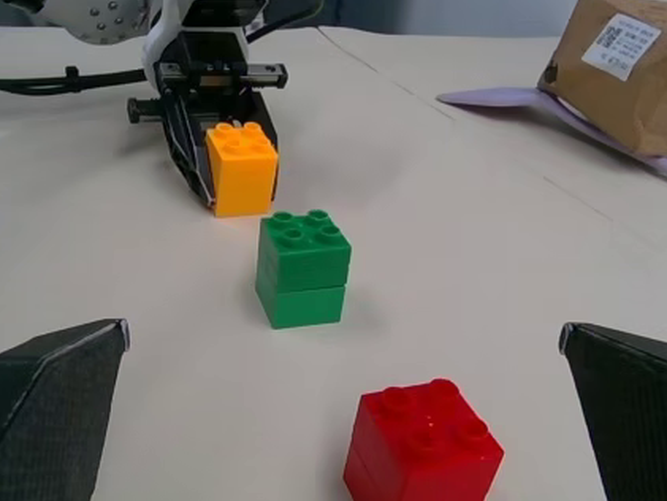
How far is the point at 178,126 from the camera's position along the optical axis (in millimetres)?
346

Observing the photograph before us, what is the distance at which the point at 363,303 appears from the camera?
285 mm

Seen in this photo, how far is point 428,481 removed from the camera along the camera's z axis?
160 mm

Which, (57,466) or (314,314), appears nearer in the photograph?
(57,466)

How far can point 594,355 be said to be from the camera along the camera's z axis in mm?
94

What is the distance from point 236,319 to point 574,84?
1.261 ft

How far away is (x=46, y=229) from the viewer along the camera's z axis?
305mm

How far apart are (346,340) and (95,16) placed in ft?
0.842

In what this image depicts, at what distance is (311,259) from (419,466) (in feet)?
0.350

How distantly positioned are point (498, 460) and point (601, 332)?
8.3cm

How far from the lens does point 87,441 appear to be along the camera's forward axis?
0.266ft

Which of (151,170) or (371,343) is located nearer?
(371,343)

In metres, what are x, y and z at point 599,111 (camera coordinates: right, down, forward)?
(0.205, -0.106, 0.501)

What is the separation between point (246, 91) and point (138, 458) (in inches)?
9.56

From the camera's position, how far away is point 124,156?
1.282 feet

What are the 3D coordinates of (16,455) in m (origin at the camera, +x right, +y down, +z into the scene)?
(-0.032, 0.021, 0.061)

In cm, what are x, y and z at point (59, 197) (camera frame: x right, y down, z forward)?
(-14.7, -2.9, 33.5)

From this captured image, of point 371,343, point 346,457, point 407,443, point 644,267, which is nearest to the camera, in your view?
point 407,443

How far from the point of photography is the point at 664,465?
0.074 metres

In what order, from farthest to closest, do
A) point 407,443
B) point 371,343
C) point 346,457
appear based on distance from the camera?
point 371,343
point 346,457
point 407,443

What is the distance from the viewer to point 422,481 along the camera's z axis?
0.522 ft

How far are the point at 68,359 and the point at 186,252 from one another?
23.1 centimetres

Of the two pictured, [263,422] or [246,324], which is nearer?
[263,422]
